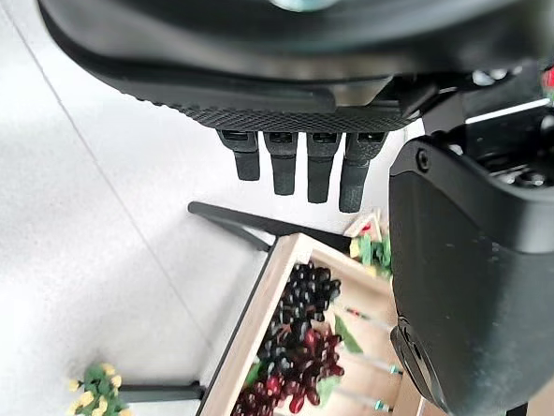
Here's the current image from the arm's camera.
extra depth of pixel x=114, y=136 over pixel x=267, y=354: 14 cm
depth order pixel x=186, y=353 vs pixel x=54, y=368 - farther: pixel x=186, y=353
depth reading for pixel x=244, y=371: 34 cm
